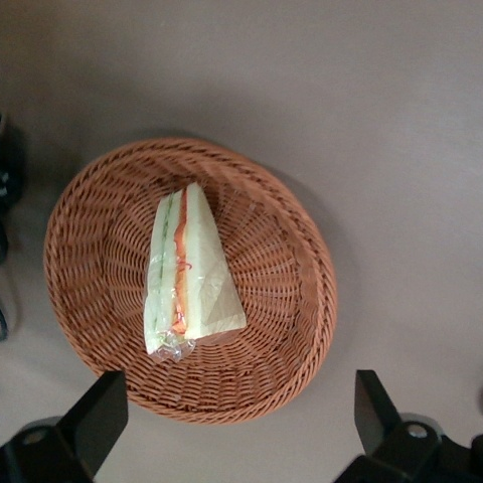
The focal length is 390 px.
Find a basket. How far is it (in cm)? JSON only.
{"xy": [291, 331], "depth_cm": 41.1}
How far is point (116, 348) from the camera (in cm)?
43.2
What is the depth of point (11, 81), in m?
0.390
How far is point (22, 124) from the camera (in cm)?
40.2
